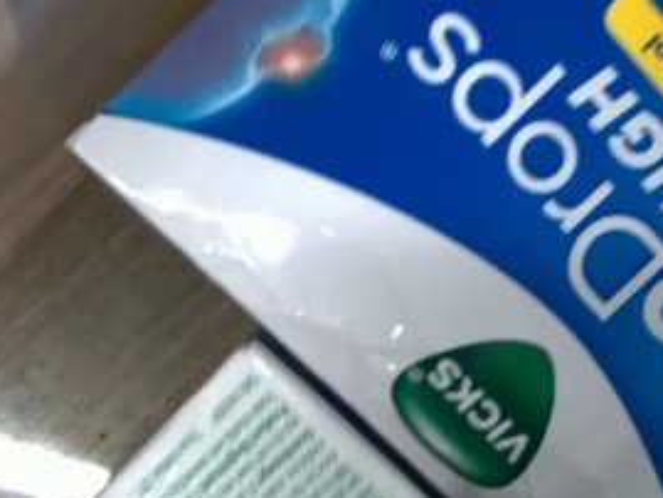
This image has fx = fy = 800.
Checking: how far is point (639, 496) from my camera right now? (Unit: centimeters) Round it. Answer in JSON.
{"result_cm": 9}

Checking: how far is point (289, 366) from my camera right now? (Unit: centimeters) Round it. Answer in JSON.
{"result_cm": 10}

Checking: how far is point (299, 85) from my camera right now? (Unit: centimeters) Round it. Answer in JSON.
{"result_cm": 9}

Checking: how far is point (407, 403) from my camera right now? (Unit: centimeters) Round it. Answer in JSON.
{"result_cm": 9}

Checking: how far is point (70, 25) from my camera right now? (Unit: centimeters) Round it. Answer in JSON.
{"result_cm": 13}

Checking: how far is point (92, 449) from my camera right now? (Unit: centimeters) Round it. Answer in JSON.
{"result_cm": 13}

